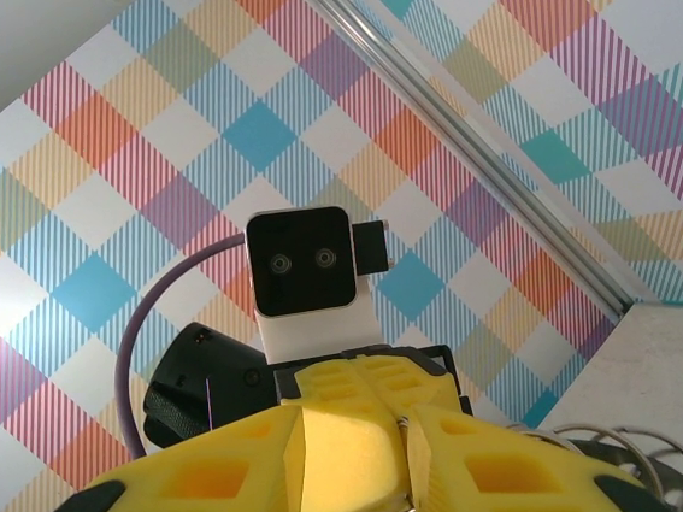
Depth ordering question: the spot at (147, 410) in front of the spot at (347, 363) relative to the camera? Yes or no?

No

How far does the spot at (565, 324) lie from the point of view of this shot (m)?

About 0.842 m

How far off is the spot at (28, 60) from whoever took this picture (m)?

About 2.173 m

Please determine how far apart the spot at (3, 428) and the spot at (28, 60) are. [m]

About 2.117 m

